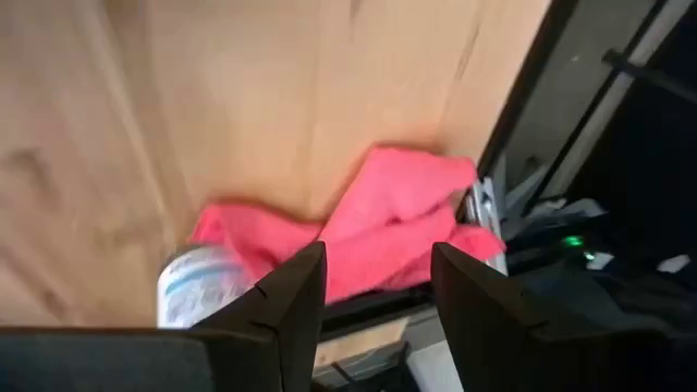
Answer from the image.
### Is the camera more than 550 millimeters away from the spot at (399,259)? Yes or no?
No.

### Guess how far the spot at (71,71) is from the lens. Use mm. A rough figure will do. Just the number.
145

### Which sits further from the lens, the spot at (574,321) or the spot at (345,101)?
spot at (345,101)

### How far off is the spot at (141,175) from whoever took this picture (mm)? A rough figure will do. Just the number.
188

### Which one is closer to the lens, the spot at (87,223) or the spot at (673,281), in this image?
spot at (87,223)

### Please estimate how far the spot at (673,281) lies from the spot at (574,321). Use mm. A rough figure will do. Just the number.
474

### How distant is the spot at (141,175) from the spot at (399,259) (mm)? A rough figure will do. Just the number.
185

